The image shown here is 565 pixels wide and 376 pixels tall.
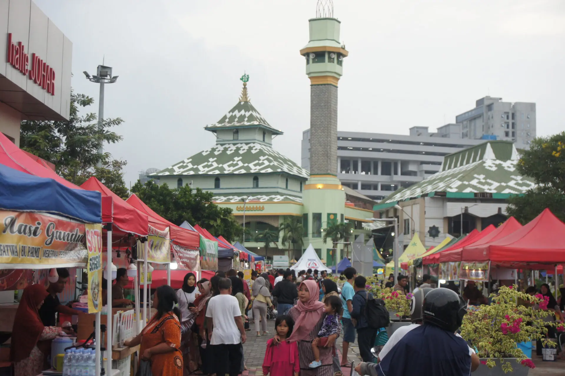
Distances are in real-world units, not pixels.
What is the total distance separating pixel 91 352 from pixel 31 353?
98 centimetres

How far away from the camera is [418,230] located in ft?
259

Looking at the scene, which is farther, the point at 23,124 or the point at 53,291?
the point at 23,124

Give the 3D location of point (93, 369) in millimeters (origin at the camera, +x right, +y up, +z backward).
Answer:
(-1974, -1893, -7504)

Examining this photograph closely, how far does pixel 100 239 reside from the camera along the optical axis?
724 centimetres

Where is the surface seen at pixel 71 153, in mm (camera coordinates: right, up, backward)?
(-7529, 1229, -25703)

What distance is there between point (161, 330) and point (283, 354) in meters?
1.89

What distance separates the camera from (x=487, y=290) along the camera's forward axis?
72.0 ft

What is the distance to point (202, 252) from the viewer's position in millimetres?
16500

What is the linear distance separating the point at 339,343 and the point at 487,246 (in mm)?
5403

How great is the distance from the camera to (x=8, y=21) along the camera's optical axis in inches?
487

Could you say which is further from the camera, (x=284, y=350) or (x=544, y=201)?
(x=544, y=201)

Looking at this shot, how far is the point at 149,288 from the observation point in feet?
47.6

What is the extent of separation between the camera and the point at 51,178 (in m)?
5.86

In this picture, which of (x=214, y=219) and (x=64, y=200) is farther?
(x=214, y=219)

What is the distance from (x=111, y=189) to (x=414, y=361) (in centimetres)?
2678

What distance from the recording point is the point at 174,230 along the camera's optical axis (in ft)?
42.3

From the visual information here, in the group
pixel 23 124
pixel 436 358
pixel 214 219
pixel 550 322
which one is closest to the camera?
pixel 436 358

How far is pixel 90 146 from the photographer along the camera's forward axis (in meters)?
26.0

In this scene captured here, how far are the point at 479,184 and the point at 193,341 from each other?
6924cm

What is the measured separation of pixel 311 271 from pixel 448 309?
26.9 meters

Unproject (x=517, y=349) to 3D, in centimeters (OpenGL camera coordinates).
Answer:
(289, -198, -884)

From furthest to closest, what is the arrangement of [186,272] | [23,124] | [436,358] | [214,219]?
[214,219] > [23,124] > [186,272] > [436,358]
